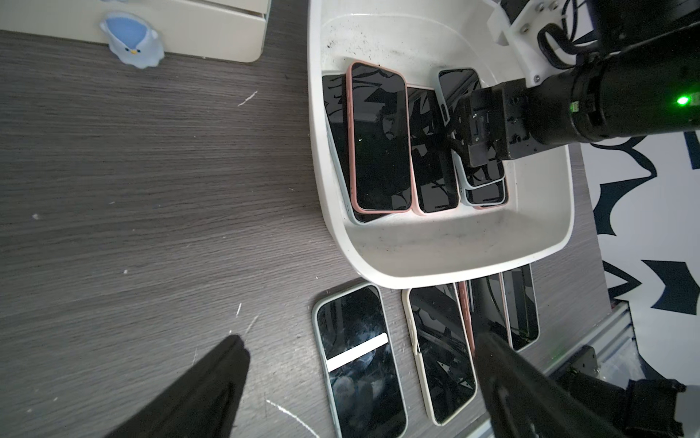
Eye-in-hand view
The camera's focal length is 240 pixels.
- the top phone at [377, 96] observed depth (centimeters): 26.3
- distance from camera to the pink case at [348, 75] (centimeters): 24.9
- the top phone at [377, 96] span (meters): 0.149
